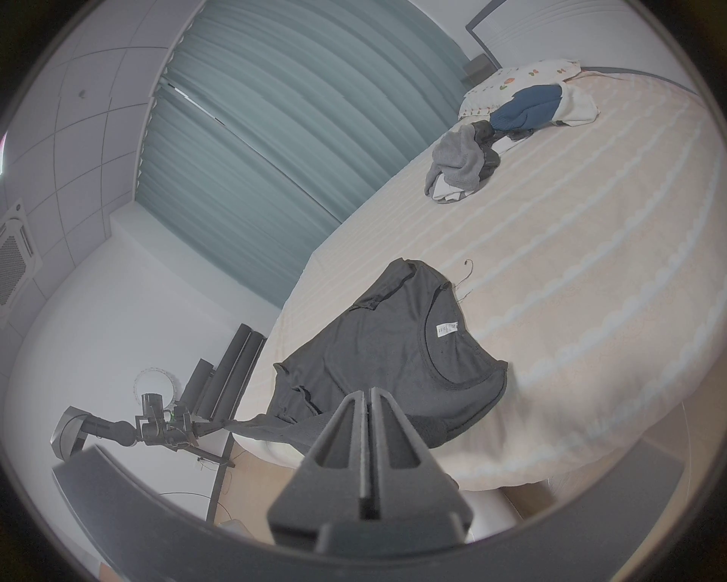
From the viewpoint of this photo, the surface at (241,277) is 2.32 metres away.
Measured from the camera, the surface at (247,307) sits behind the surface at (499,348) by 2.17 metres.
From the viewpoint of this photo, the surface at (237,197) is 1.59 metres away.
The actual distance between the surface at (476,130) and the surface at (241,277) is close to 2.72 metres.
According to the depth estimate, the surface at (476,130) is 0.38 metres from the camera.
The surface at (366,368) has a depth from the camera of 0.33 metres.
